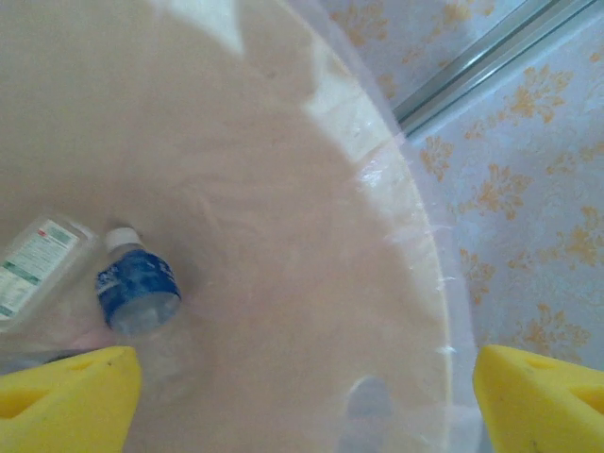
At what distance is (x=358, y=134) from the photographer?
0.176 meters

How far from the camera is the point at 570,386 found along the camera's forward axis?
0.228 ft

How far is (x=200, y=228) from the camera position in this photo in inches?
11.14

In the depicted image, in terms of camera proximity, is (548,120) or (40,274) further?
(548,120)

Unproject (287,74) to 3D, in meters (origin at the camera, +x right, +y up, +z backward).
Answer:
(-0.009, 0.070, -0.174)

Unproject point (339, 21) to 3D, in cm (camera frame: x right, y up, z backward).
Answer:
(2.9, 17.4, -31.6)

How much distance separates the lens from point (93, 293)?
31.6 cm

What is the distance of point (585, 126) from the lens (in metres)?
0.300

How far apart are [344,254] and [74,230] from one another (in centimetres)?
23.4

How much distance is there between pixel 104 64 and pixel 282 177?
0.336 feet

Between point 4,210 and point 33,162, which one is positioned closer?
point 33,162

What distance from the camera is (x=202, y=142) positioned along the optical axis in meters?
0.216

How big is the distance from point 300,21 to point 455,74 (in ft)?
0.924

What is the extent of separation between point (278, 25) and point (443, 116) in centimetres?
30.4

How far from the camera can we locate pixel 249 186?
22.8 centimetres

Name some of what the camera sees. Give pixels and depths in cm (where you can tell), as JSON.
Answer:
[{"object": "blue-label bottle", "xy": [137, 288]}, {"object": "white-label bottle", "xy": [33, 260], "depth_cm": 27.7}]

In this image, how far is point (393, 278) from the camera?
0.531 ft

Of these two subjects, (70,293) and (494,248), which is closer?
(70,293)
